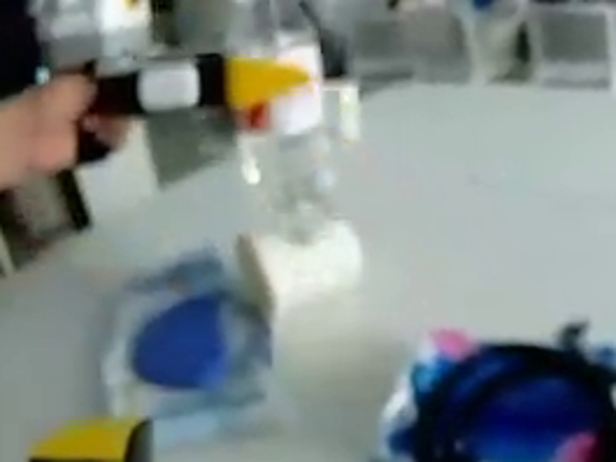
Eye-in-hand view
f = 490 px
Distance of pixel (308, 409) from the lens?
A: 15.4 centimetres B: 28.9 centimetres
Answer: B
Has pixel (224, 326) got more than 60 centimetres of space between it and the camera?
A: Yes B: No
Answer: B
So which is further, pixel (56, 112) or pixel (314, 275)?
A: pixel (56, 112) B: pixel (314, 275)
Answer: B
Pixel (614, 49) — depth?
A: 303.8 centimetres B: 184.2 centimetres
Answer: B
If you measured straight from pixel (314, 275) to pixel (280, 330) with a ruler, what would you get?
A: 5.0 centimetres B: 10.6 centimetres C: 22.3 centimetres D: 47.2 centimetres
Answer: A
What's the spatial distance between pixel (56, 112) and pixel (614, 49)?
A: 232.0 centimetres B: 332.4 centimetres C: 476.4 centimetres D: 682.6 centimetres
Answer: A
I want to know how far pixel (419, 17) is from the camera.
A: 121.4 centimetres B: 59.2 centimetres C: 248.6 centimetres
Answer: C
